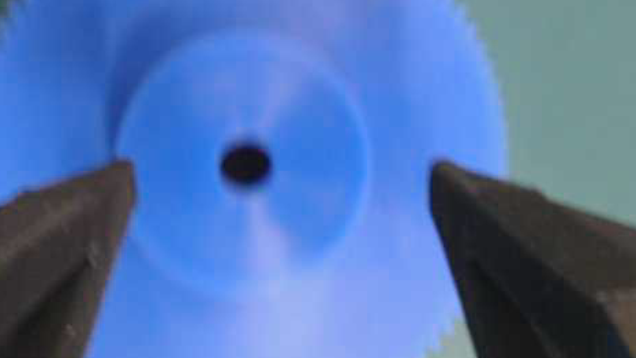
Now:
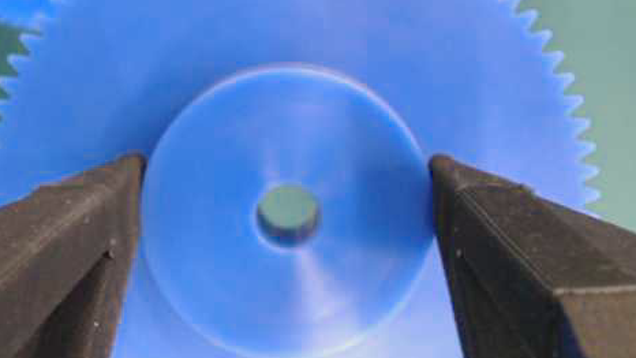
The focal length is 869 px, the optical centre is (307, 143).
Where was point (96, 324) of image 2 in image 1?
moved
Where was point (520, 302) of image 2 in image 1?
on the gripper
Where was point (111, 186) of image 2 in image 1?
moved
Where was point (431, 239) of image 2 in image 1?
moved
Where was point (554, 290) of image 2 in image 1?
on the gripper
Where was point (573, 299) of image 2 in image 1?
on the gripper
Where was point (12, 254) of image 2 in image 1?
on the gripper
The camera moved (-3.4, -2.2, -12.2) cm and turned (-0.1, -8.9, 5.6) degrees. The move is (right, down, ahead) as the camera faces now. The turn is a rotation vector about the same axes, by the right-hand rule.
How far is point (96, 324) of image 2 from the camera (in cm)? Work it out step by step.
Match in image 1: it moved, so can't triangulate
Depth ≈ 14.1 cm
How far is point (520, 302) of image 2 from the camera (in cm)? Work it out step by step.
Match in image 1: it moves with the camera, so can't triangulate
Depth ≈ 11.1 cm
